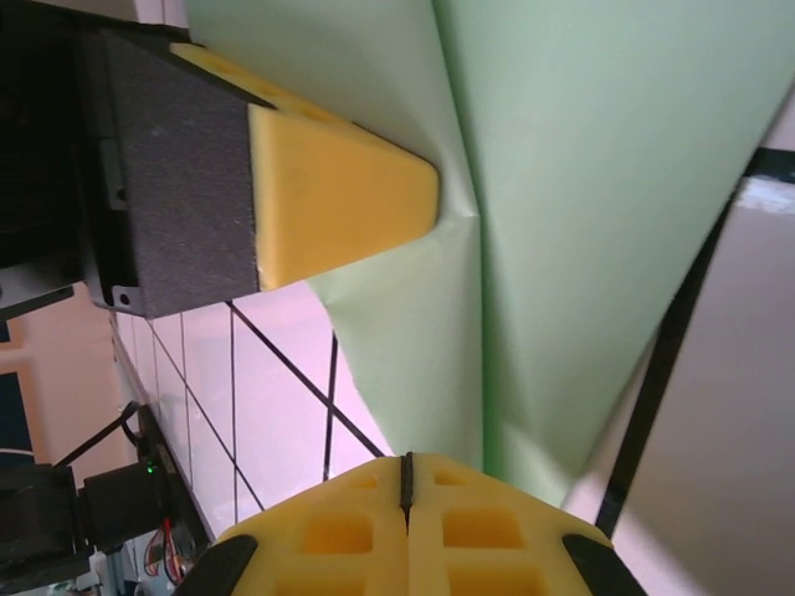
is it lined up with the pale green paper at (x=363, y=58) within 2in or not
no
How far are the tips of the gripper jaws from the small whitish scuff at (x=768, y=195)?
0.074m
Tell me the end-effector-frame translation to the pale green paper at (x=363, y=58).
left: 0.009m; up: 0.073m; forward: 0.047m
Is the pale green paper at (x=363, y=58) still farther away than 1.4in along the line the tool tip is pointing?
yes
